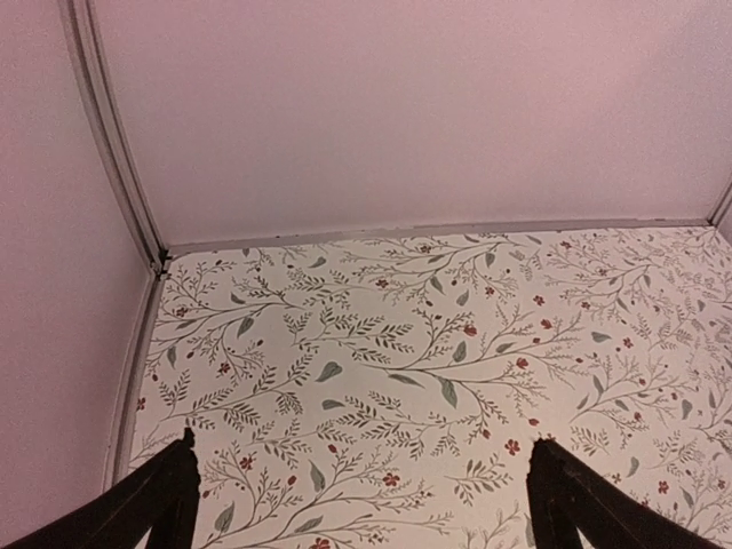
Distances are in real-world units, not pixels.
The distance from point 466,448 to point 72,212 is 19 in.
Seen from the camera, point 72,212 lies at a depth of 14 in.
Between point 517,133 and point 442,516, the more distant from the lens is point 517,133.
The depth gap between point 466,448 and the farther point 663,60 is 3 in.
The direct distance between point 442,516 and point 180,121 works out to 20 in.
Point 467,262 is at a depth of 21 in.
